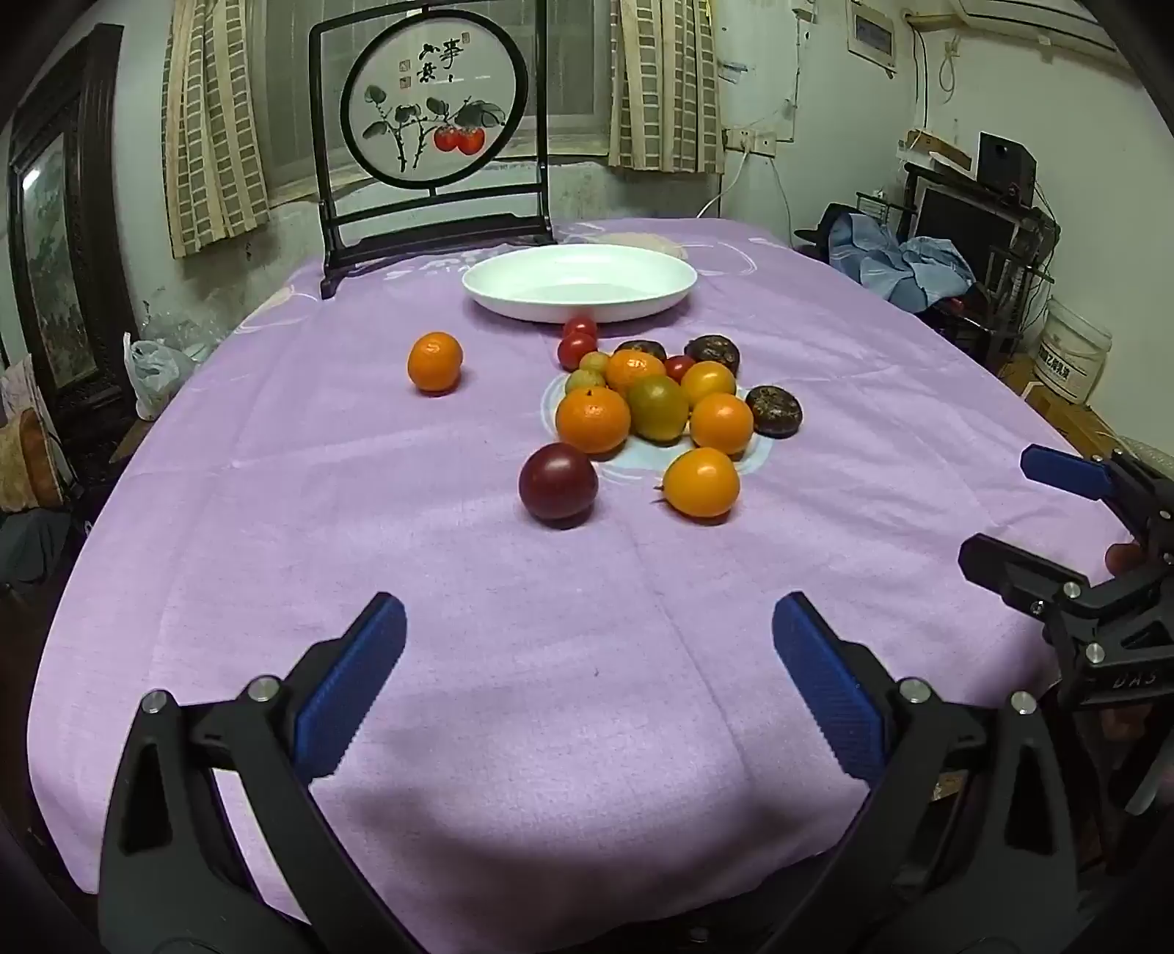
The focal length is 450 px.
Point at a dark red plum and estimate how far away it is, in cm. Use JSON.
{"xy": [558, 483], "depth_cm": 21.0}
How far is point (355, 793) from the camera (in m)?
0.115
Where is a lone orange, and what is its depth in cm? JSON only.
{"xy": [435, 362], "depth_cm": 30.5}
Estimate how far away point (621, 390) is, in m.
0.289
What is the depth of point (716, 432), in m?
0.253
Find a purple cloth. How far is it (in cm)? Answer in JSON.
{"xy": [588, 661], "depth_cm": 16.5}
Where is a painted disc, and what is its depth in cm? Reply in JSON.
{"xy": [434, 133], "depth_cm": 49.5}
